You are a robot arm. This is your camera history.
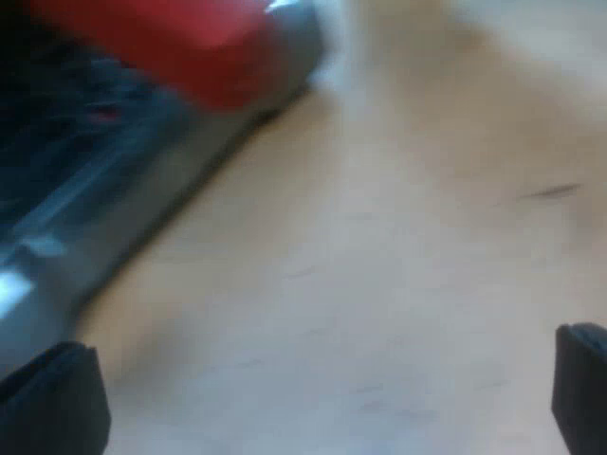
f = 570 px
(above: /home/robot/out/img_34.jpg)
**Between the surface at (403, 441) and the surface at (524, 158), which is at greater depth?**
the surface at (524, 158)

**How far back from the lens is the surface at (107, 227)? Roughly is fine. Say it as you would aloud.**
two hundred thirty-seven millimetres

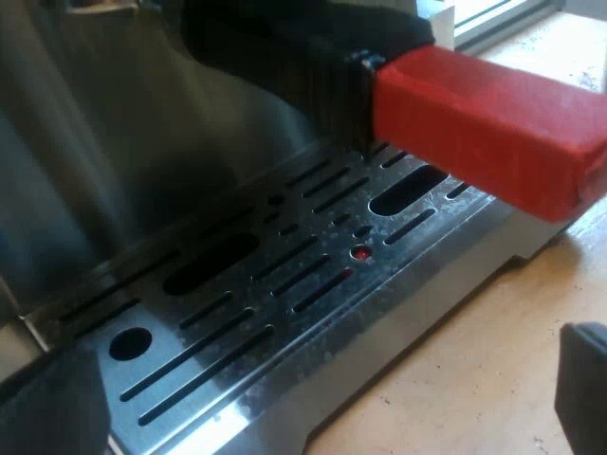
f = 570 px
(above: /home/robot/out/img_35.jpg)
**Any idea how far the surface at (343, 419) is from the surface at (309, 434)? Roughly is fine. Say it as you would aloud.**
seventeen millimetres

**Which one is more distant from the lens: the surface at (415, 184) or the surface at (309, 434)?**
the surface at (415, 184)

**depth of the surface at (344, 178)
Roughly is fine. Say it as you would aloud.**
three hundred twenty-seven millimetres

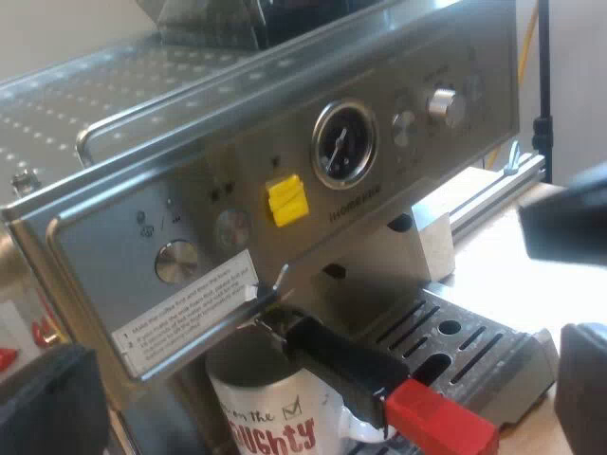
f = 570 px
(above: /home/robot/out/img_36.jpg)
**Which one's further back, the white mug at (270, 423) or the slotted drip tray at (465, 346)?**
the slotted drip tray

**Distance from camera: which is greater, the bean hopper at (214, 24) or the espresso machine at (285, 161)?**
the bean hopper

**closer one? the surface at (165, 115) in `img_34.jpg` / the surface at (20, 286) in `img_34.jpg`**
the surface at (20, 286) in `img_34.jpg`

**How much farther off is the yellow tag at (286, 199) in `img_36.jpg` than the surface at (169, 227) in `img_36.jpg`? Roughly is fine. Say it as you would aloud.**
thirty-six millimetres

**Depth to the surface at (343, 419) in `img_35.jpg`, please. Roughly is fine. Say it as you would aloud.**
two hundred seventy-three millimetres

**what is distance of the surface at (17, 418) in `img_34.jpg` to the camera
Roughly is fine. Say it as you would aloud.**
ninety-three millimetres

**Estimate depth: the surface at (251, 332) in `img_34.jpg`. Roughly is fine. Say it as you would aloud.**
two hundred sixty-six millimetres

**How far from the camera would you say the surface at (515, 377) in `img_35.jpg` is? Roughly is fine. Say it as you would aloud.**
two hundred eighty-one millimetres

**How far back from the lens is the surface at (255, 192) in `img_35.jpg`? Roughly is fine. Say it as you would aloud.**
three hundred thirty-two millimetres

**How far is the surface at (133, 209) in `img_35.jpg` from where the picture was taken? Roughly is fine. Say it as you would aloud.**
two hundred ninety-one millimetres

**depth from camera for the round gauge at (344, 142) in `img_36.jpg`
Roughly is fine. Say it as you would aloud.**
two hundred eighty-nine millimetres

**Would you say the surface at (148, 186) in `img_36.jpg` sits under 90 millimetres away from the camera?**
nope

